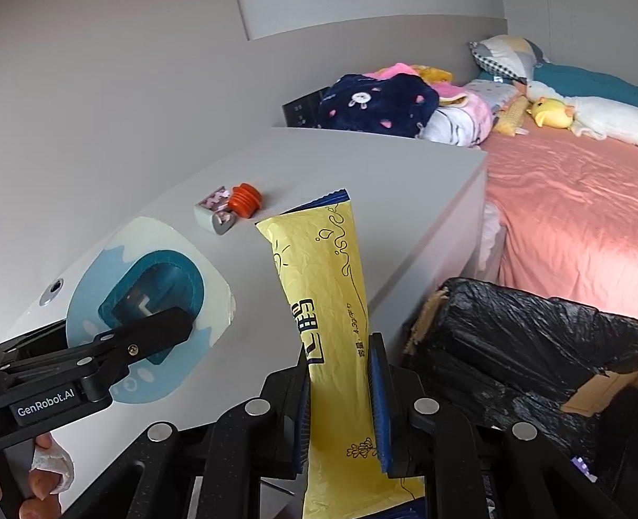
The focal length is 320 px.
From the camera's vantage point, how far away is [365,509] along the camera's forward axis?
2.92 inches

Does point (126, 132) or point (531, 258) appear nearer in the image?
point (126, 132)

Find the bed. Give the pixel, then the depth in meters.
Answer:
(606, 238), 0.578 meters

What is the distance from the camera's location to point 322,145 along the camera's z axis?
1.776 ft

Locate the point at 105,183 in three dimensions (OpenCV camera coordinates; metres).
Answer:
(-0.388, -0.137, 0.479)

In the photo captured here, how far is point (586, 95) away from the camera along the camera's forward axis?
1019 mm

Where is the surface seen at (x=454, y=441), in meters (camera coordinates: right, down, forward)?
(0.030, 0.041, 0.059)

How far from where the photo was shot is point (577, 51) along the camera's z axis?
155.0 centimetres

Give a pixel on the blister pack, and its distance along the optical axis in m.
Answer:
(149,296), 0.153 m

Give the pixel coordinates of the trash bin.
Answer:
(543, 359)

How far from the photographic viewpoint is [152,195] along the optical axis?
562mm

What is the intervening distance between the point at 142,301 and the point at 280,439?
11.8 centimetres

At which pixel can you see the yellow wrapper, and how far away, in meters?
(330,280), 0.118 meters

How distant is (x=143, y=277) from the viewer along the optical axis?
152mm

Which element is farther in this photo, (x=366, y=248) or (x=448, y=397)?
(x=448, y=397)

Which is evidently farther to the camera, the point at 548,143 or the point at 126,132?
the point at 548,143

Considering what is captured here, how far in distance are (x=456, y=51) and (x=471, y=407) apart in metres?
1.611

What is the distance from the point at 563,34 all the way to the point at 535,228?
238.3cm

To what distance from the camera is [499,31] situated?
169.3 centimetres

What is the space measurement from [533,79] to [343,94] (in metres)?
1.395

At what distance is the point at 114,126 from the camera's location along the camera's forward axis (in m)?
0.453
